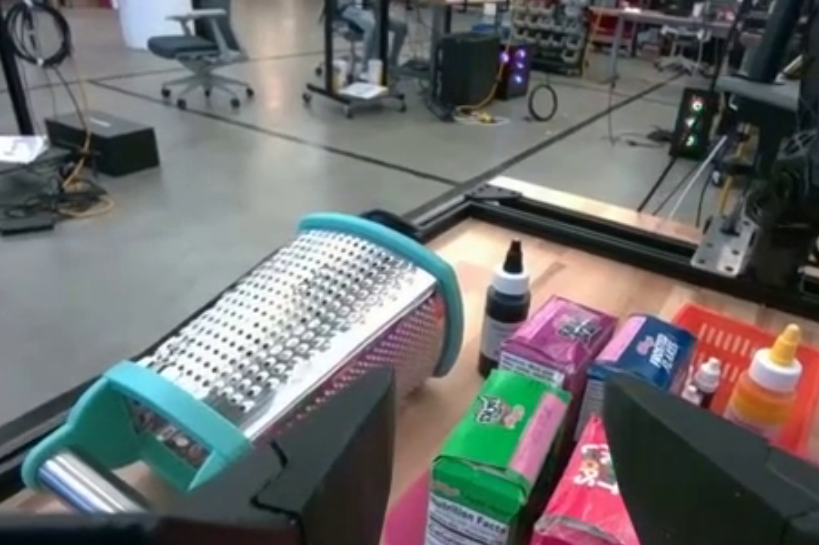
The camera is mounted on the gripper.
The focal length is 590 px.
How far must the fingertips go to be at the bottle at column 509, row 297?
336 mm

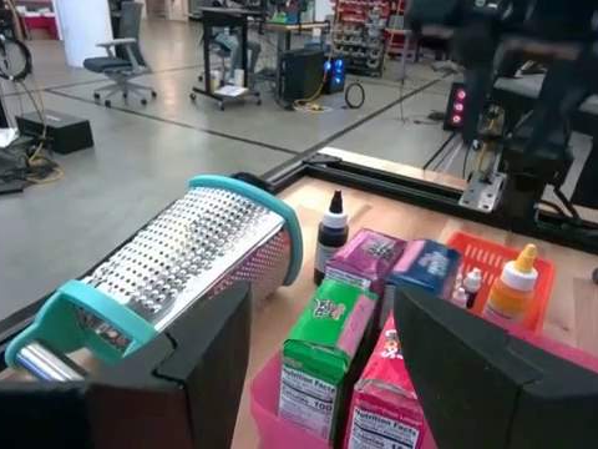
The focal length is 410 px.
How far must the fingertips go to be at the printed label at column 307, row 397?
156 mm

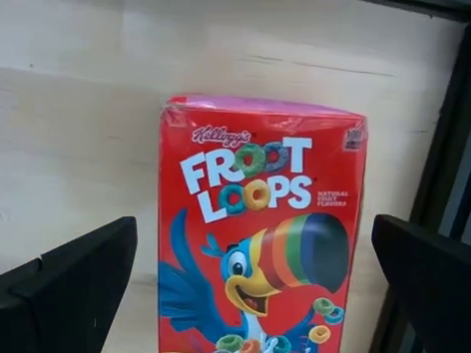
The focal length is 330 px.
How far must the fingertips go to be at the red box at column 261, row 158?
25 mm

